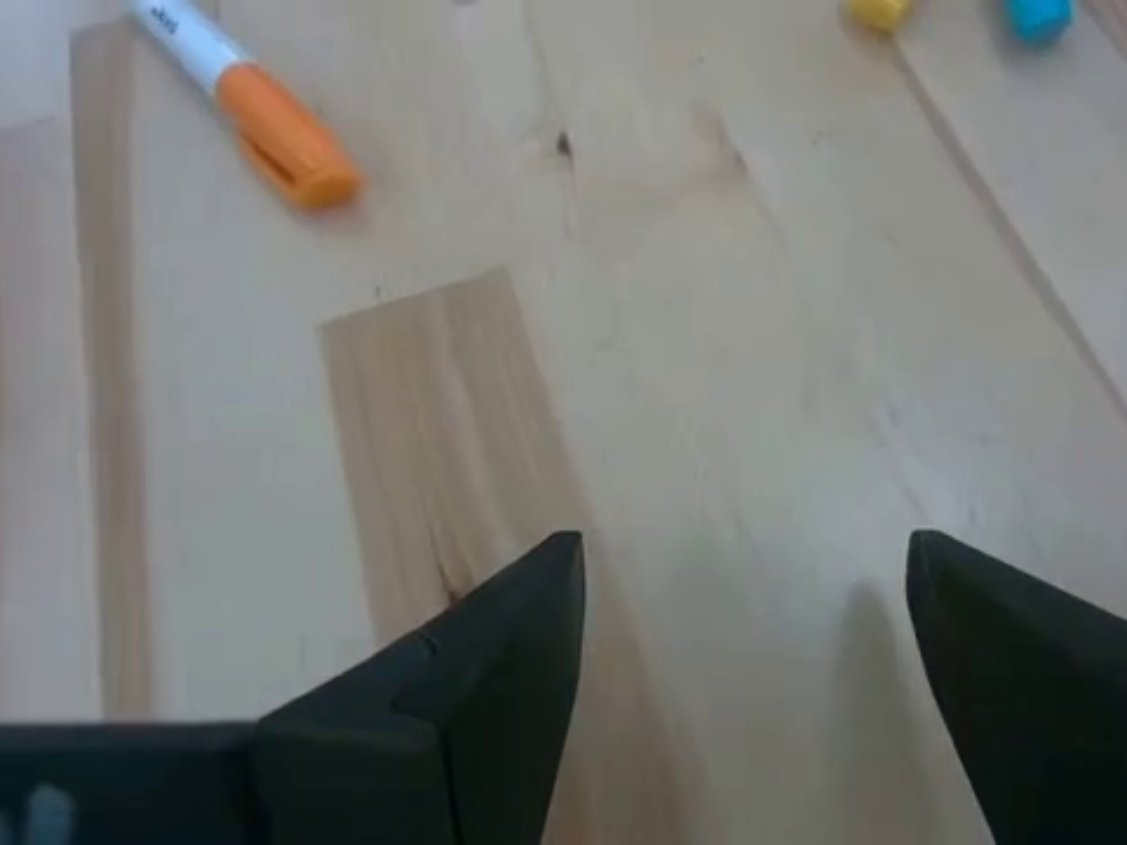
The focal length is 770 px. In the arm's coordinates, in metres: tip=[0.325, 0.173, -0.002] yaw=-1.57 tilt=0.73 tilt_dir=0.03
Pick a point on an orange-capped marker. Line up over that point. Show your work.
Orange-capped marker: pixel (250, 106)
Going straight down, the gripper lands at: (742, 577)
Error right in the image ≈ -0.098 m
Error up in the image ≈ 0.093 m
Image right, in the arm's axes = (cos(yaw), sin(yaw)) = (cos(-1.57), sin(-1.57)) = (0.001, -1.000)
Image up, in the arm's axes = (-sin(yaw), cos(yaw)) = (1.000, 0.001)
Move = error right × image right + error up × image up = -0.098 × (0.001, -1.000) + 0.093 × (1.000, 0.001) = (0.093, 0.098) m
Goal = tip + move = (0.325, 0.173) + (0.093, 0.098) = (0.418, 0.271) m
Length of the move = √(0.093² + 0.098²) = 0.135 m
Lined up before moving (within 0.02 m)? 0.135 ≥ 0.02, so no
